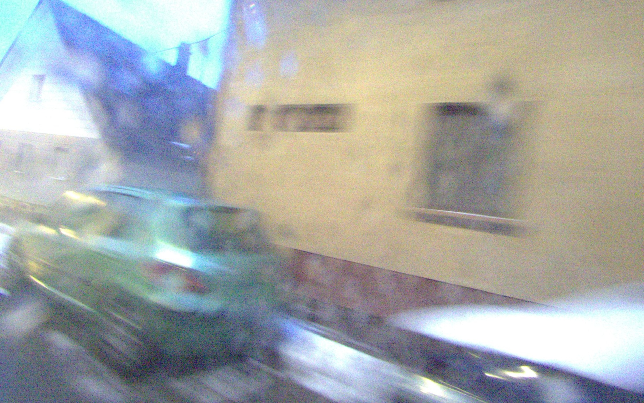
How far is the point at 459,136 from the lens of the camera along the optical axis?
15.3ft

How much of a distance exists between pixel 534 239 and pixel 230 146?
5.18 meters

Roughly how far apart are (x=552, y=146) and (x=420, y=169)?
1555mm

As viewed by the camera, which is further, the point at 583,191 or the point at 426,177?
the point at 426,177

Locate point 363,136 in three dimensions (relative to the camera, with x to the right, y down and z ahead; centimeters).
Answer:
(62, -110, 509)

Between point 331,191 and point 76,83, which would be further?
point 76,83

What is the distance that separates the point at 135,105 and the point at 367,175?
10475 millimetres

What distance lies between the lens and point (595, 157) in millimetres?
3774

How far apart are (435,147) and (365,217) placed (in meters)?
1.40

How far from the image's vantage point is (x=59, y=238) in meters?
3.47

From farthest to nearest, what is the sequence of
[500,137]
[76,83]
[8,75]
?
[8,75], [76,83], [500,137]

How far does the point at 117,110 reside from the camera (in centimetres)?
1079

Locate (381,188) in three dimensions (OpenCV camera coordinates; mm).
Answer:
(873, -319, 4942)

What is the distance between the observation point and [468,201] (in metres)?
4.55

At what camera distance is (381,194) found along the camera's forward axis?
492 centimetres

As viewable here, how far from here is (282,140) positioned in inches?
229

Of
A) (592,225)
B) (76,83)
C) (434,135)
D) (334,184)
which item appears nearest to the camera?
(592,225)

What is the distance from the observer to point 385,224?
4.87 metres

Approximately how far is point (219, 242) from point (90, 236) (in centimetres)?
120

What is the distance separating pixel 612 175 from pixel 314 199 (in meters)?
3.81

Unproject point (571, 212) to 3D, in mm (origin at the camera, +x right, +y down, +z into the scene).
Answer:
(2900, 17, 3873)

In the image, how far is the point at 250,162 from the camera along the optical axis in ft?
20.0

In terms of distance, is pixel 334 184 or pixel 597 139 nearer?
pixel 597 139
